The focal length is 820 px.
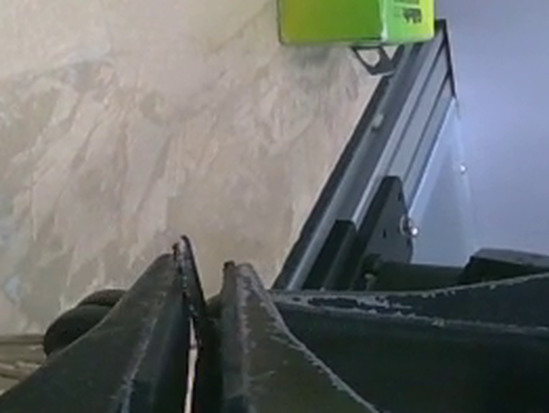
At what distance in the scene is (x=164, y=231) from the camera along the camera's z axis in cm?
31.4

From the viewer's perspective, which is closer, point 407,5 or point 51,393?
point 51,393

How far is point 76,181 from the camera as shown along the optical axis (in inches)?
10.35

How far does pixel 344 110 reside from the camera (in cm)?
49.5

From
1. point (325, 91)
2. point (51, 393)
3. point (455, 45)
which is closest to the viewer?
point (51, 393)

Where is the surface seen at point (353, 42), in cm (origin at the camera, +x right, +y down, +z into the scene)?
(3.8, -8.1, 39.8)

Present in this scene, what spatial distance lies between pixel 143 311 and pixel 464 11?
0.608m

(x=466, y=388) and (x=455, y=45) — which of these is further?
(x=455, y=45)

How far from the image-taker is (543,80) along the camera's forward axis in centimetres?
68.8

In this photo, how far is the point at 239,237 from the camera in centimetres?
37.2

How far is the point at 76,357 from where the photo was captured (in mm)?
97

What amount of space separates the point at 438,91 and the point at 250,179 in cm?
35.1

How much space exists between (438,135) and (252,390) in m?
0.620

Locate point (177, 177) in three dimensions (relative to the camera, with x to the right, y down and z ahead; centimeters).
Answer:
(-3.8, -1.2, 32.0)

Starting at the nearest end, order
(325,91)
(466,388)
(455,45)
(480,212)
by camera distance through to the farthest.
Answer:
(466,388) → (325,91) → (455,45) → (480,212)

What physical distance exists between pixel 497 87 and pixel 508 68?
0.021m

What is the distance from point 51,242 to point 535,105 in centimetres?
54.8

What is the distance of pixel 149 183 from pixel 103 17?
65 mm

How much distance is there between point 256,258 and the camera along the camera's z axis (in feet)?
1.278

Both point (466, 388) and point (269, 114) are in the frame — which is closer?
point (466, 388)

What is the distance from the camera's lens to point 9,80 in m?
0.232

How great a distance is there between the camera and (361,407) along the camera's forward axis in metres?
0.084

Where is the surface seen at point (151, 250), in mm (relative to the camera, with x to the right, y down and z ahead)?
(-46, 16, 307)
